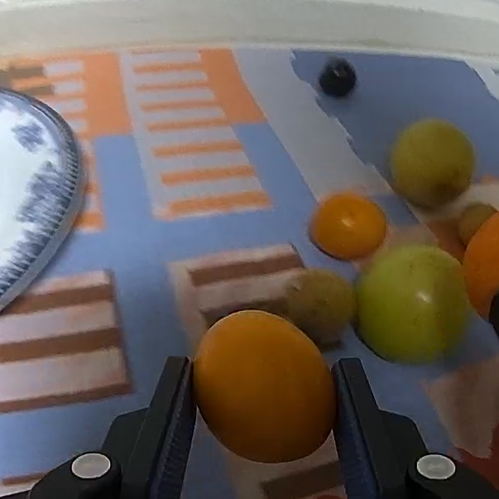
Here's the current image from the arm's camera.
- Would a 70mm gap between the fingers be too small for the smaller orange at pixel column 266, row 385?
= nope
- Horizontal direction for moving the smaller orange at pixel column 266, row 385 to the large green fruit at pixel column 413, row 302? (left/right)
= right
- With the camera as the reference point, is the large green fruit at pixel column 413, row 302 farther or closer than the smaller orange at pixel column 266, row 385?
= farther
